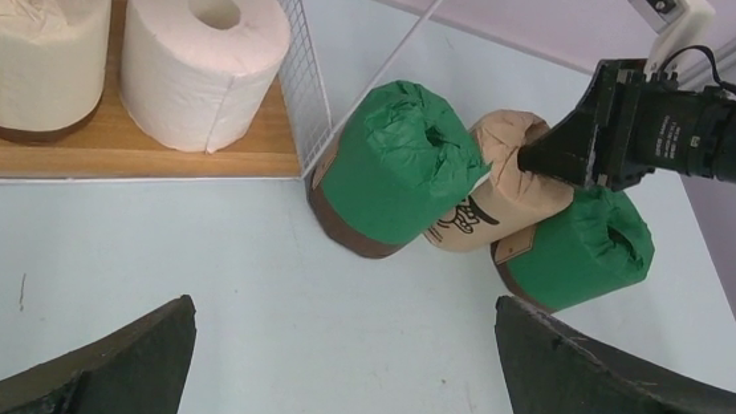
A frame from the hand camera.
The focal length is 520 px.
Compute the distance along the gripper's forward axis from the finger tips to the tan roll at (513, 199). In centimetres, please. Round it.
Estimated 23 cm.
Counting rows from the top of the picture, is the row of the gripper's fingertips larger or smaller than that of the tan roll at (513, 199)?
The row number is larger for the gripper's fingertips.
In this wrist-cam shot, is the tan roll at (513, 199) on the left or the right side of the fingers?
Right, no doubt.
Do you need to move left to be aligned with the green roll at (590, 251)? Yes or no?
No.
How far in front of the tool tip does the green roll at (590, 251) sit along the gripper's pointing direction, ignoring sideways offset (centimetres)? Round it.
20 cm or so.
